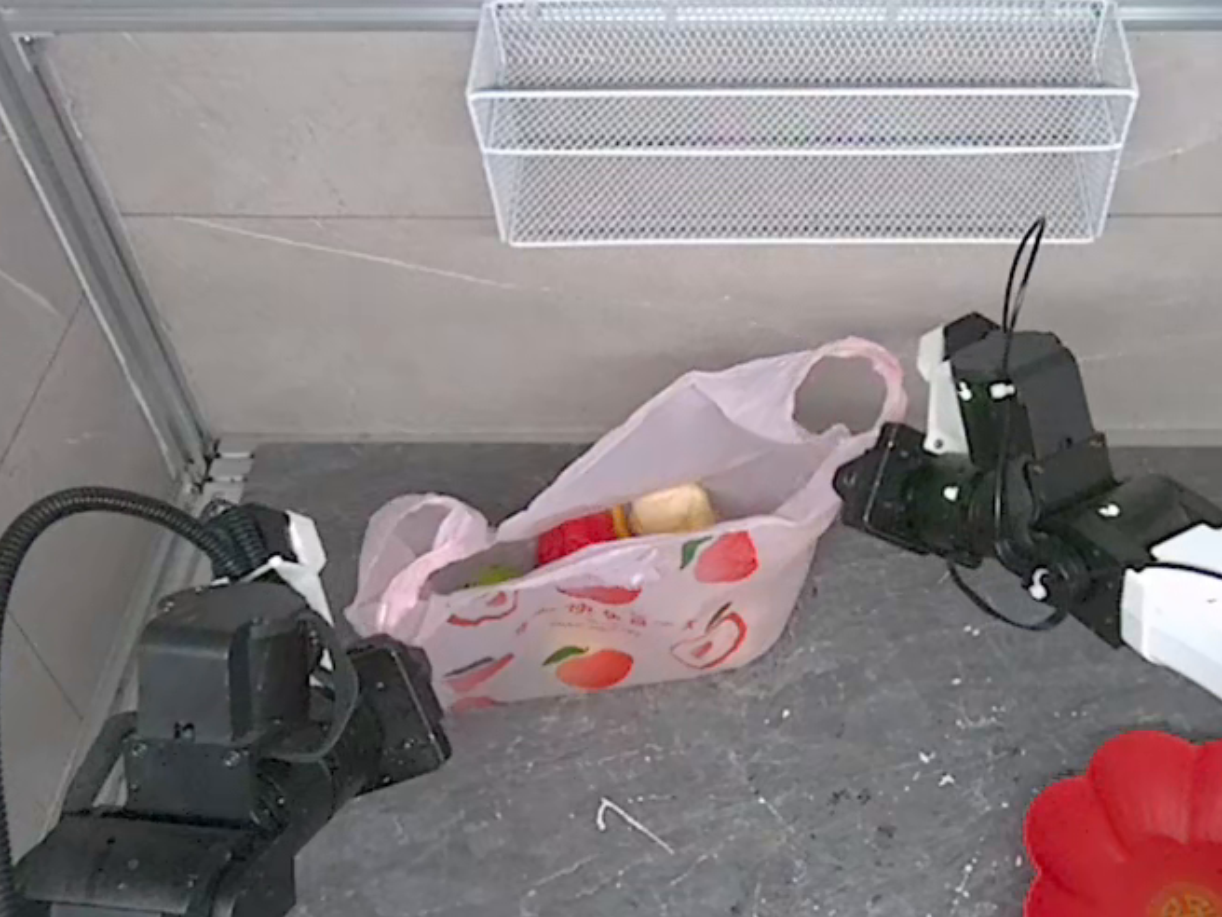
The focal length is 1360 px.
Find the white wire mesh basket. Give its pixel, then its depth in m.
(878, 138), 0.958 m
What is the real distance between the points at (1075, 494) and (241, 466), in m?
0.834
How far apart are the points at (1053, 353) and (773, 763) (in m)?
0.443
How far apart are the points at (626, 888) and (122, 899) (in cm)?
51.1
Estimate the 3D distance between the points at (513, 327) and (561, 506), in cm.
33.7
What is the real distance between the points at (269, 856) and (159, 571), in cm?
79.4
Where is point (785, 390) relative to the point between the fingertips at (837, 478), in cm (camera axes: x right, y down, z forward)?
-3.4, -6.3, 3.7
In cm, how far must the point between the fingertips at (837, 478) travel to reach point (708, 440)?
11.7
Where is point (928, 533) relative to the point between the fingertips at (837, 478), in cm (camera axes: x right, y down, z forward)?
4.9, 3.9, -10.5
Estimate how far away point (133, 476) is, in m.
1.190
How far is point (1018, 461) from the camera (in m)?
0.699
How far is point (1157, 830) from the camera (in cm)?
98.3
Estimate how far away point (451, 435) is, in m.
1.261
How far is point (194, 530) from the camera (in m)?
0.587
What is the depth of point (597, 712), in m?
1.053
